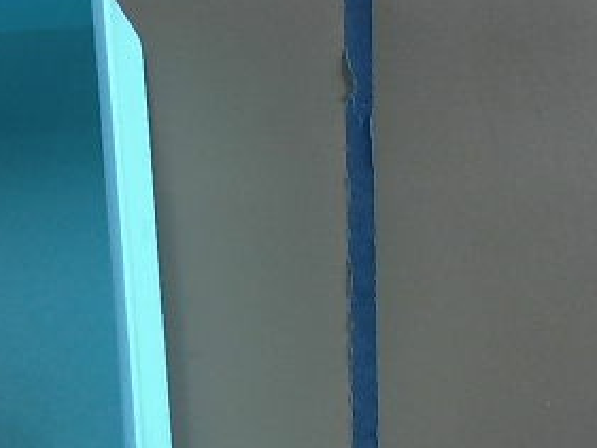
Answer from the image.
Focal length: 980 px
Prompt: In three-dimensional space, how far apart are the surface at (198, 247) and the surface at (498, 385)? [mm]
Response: Approx. 122 mm.

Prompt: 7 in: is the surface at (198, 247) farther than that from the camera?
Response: Yes.

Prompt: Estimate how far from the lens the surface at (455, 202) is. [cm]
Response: Approx. 35.8 cm.

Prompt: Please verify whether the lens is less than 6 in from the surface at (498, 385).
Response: No.

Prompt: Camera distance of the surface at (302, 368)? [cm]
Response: Approx. 36.5 cm.

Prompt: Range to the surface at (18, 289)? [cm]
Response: Approx. 36.0 cm.

